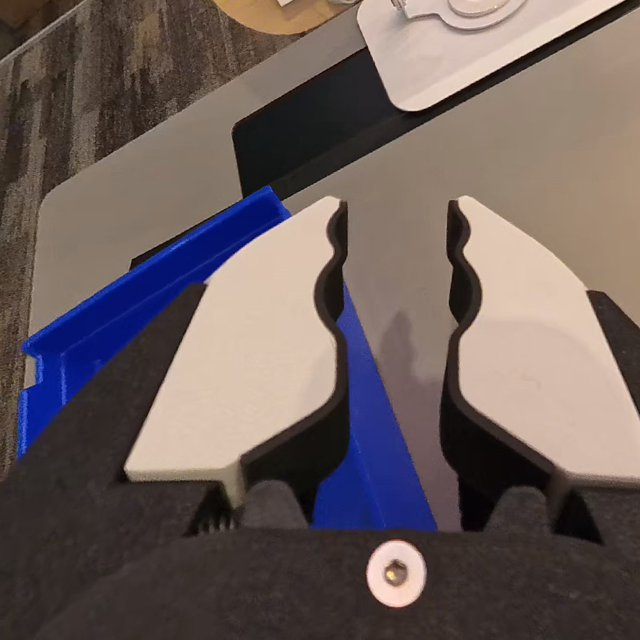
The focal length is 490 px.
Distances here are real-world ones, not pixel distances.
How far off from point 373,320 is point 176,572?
0.307 metres

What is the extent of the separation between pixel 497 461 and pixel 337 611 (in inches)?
1.17

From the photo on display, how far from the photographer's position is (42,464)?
0.074 metres

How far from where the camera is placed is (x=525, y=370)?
7.5 cm

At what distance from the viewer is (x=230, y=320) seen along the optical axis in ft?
0.297

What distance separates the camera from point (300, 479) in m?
0.079

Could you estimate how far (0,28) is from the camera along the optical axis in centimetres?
289.9

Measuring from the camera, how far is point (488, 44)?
351 millimetres

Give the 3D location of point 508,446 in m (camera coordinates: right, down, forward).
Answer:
(0.027, 0.017, 0.067)

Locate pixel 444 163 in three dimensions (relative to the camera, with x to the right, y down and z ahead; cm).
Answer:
(10.0, -12.4, 35.4)

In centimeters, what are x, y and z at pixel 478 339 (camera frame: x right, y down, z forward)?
(2.8, 0.3, 8.1)

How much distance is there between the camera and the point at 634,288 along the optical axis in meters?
0.268

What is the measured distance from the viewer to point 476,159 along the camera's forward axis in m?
0.341

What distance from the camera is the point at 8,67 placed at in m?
2.671
